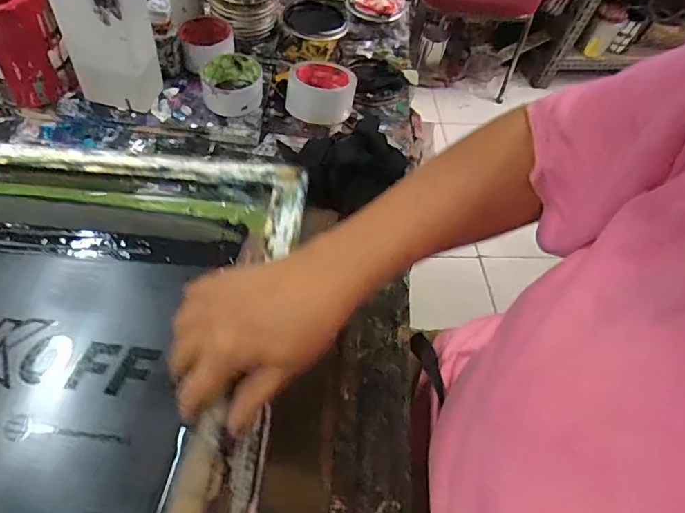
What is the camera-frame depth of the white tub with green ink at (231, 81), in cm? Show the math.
Opposite edges: (232, 53), (232, 118)
Real span across the line of sight ≈ 9.0 cm
Apparent span = 118 - 53 = 65 px
Focal length ≈ 480 px
Distance = focal length * real span / apparent span = 480 * 9.0 / 65 = 66.5 cm
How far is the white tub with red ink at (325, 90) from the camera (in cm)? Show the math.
Opposite edges: (286, 94), (355, 94)
Real span across the line of sight ≈ 9.5 cm
Apparent span = 355 - 286 = 69 px
Distance = focal length * real span / apparent span = 480 * 9.5 / 69 = 66.1 cm
